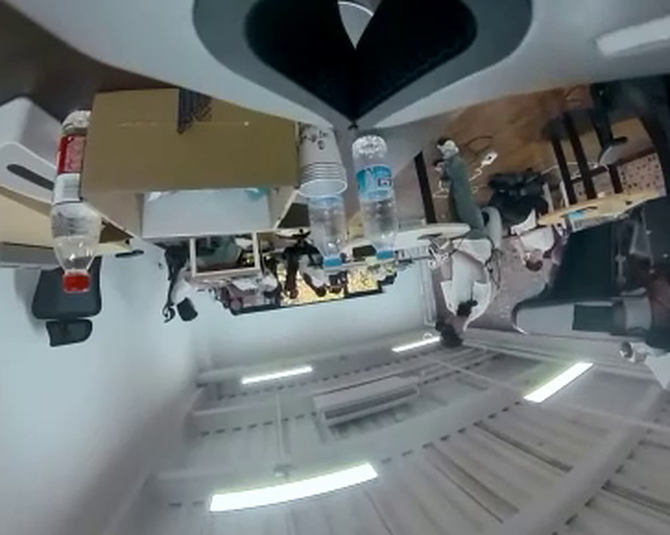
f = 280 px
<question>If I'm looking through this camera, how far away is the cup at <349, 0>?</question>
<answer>That's 0.19 m.</answer>
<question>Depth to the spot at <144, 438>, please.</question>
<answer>2.19 m from the camera.</answer>
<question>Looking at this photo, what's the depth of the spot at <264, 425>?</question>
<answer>About 3.64 m.</answer>
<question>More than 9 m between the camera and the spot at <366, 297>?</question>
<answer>no</answer>
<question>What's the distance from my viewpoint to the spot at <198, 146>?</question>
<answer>Roughly 0.27 m.</answer>
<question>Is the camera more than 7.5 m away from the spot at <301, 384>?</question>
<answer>no</answer>
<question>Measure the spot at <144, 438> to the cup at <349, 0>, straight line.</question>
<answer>About 3.33 m.</answer>
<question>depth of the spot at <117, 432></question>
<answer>Estimated at 1.79 m.</answer>
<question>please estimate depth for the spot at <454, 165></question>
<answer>2.13 m or so.</answer>
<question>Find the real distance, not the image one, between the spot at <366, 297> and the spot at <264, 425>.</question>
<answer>About 2.75 m.</answer>
